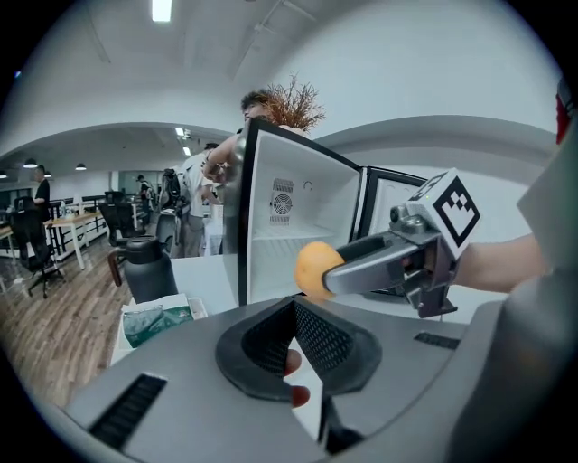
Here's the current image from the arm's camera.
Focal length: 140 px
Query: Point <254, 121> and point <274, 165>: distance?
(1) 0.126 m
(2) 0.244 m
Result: (2) 0.244 m
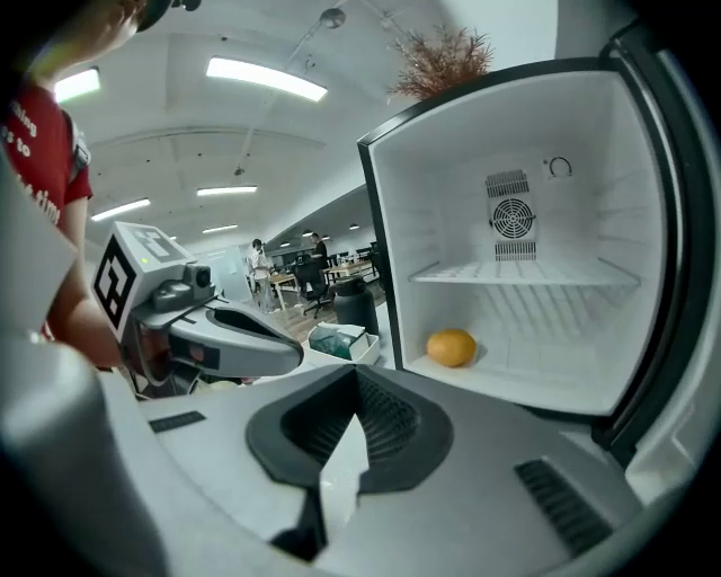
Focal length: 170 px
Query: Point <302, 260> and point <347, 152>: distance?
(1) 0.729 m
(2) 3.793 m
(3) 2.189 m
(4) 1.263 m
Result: (3) 2.189 m
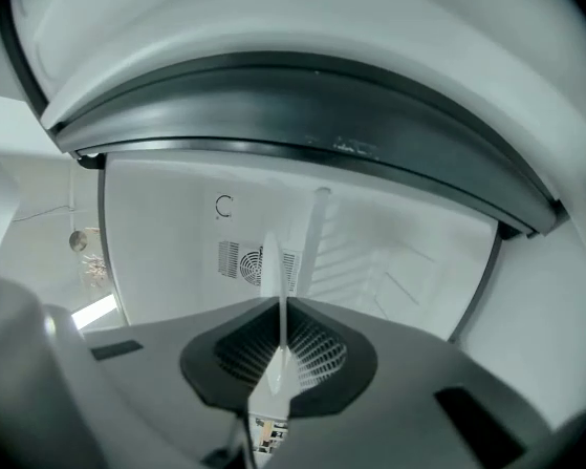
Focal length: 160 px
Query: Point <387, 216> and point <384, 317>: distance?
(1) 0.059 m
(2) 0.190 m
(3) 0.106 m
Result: (2) 0.190 m
